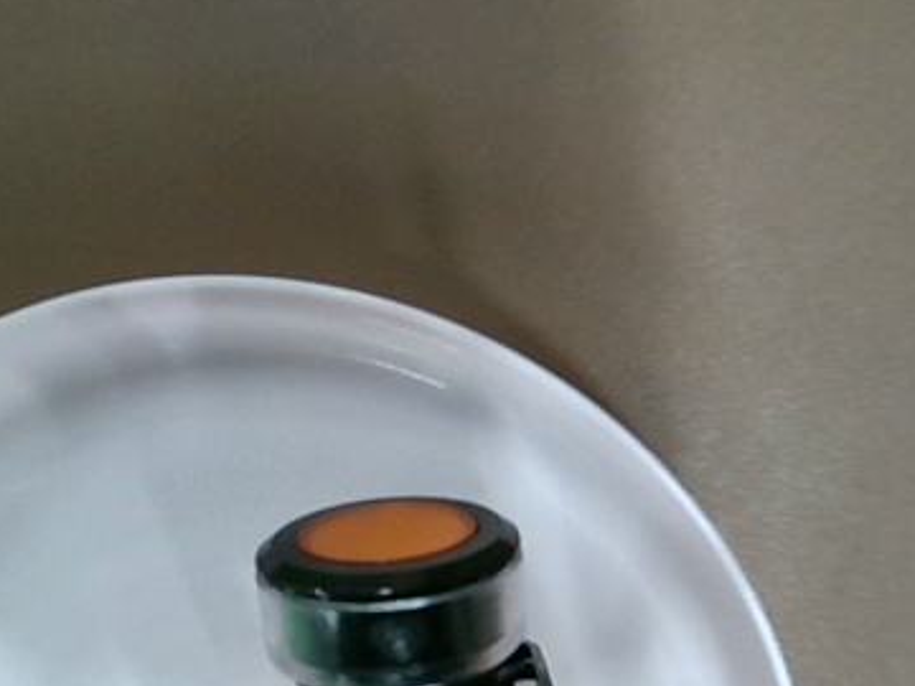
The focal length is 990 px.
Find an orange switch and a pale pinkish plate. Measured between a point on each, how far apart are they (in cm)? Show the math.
Orange switch: pixel (387, 621), depth ≈ 12.0 cm
Pale pinkish plate: pixel (49, 519), depth ≈ 16.9 cm
Gap across the image ≈ 6.4 cm
Depth gap = 16.9 - 12.0 = 4.9 cm
Distance = √(gap across the image² + depth gap²) = √(6.4² + 4.9²) = 8.1 cm
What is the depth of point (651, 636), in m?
0.168
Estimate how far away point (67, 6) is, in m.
0.155
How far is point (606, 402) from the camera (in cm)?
16.6
